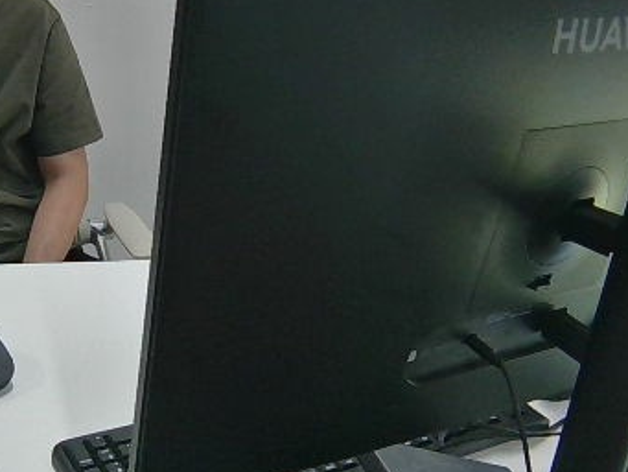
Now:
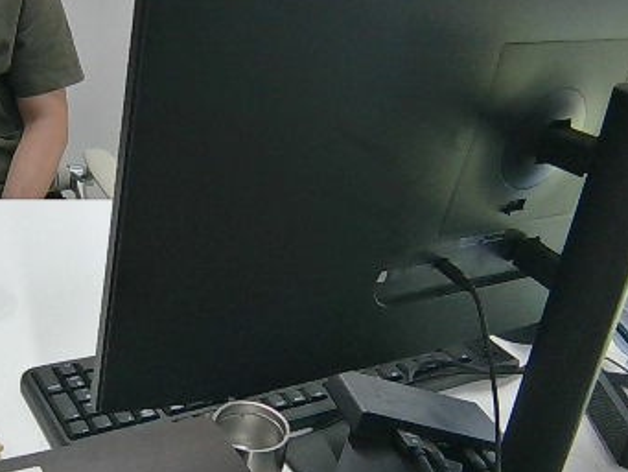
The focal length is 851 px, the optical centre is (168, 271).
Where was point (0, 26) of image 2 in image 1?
[21, 90]
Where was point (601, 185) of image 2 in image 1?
[627, 262]
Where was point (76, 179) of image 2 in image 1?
[96, 233]
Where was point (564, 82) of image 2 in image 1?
[585, 161]
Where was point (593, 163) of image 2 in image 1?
[618, 243]
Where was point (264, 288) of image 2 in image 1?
[296, 374]
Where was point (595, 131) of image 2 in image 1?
[619, 209]
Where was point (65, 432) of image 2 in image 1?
out of view
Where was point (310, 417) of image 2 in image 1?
out of view
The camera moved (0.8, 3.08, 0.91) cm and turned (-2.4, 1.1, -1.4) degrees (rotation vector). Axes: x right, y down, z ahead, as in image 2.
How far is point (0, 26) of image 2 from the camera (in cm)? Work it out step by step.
In image 1: (21, 90)
Lens distortion: small
With the camera's turn undone = (21, 90) rotated by (2.4, -1.1, 1.4) degrees = (8, 48)
Shift in y = 48 − 26 = 22 px
Pixels from centre = 48 − 271 = -223 px
Depth = (focal length × move down − pixels from centre × move ahead) ÷ shift = (851 × 3.08 − (-223) × 0.91) ÷ 22 = (2621.08 − (-202.93)) ÷ 22 = 2824.01 ÷ 22 = 128.4 cm
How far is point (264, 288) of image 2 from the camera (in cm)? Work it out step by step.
In image 1: (296, 374)
Lens distortion: small
With the camera's turn undone = (296, 374) rotated by (2.4, -1.1, 1.4) degrees = (277, 341)
Shift in y = 341 − 288 = 53 px
Pixels from centre = 341 − 271 = 70 px
Depth = (focal length × move down − pixels from centre × move ahead) ÷ shift = (851 × 3.08 − 70 × 0.91) ÷ 53 = (2621.08 − 63.7) ÷ 53 = 2557.38 ÷ 53 = 48.3 cm
